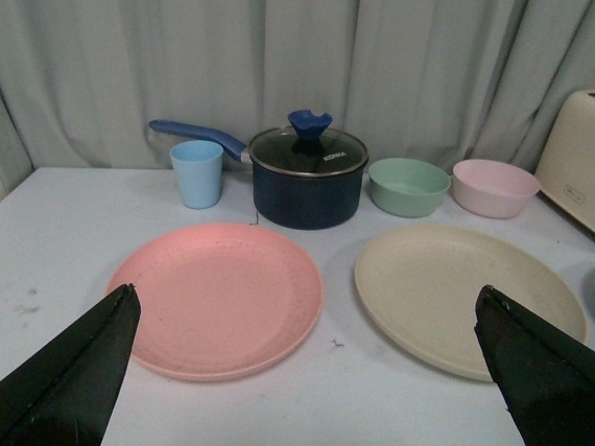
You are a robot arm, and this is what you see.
(1) Quick check: fingertips to the pink plate seen at (x=230, y=291), along the approach axis, how far?
(A) 0.279 meters
(B) 0.146 meters
Solution: (A)
(2) Quick check: fingertips to the beige-cream plate seen at (x=422, y=274), along the approach axis, how far?
(A) 0.572 meters
(B) 0.300 meters
Solution: (B)
(3) Find the gripper displacement, left-right and up-down in the camera view, that aligns it with the pink plate seen at (x=230, y=291).
(A) left by 0.043 meters / down by 0.254 meters
(B) right by 0.043 meters / down by 0.254 meters
(C) right by 0.043 meters / up by 0.254 meters
(D) left by 0.043 meters / up by 0.254 meters
Solution: (A)
